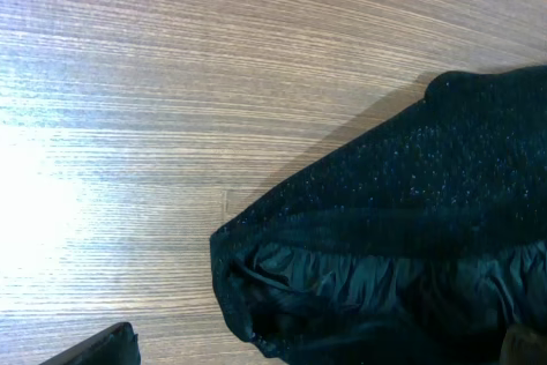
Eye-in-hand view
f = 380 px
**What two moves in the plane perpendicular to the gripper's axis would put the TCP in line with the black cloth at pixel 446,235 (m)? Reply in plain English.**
The in-plane displacement from the gripper axis to the black cloth at pixel 446,235 amounts to 0.105 m to the right and 0.087 m down.

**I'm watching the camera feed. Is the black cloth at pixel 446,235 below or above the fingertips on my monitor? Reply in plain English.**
In the picture, the black cloth at pixel 446,235 is above the fingertips.

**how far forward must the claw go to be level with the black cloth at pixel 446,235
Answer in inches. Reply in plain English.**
In the gripper's forward direction, the gap from the tips to the black cloth at pixel 446,235 measures 8.0 in.

